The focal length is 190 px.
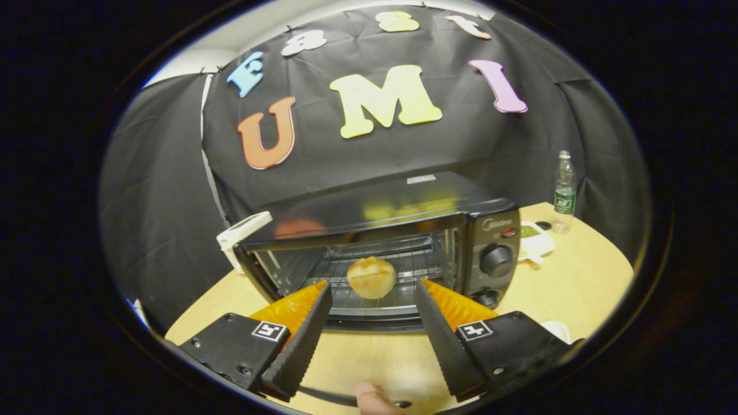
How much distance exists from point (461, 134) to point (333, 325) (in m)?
0.681

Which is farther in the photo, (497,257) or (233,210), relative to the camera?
(233,210)

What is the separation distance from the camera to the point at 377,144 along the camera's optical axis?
0.568 meters

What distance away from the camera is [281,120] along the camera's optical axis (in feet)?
1.875

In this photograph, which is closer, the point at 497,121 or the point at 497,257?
the point at 497,257

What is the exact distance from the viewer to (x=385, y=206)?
226mm

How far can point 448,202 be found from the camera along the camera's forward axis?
18.9 centimetres

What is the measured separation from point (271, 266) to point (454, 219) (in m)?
0.246

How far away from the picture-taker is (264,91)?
0.535 m

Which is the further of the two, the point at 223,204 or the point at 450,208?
the point at 223,204

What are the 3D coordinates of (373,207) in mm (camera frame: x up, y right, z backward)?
(5, 4, -232)

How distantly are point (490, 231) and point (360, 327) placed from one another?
0.768 ft

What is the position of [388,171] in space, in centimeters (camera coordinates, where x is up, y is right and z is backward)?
(14.6, 6.0, -58.0)

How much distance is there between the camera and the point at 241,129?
0.574 m

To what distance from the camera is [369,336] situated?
23.1cm

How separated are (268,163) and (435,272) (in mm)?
682

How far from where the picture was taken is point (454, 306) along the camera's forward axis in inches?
3.64

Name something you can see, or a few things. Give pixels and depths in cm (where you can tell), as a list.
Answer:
- black electric oven (403, 215): 17.9 cm
- round golden bun (372, 276)
- plastic bottle (564, 184)
- small dish (534, 240)
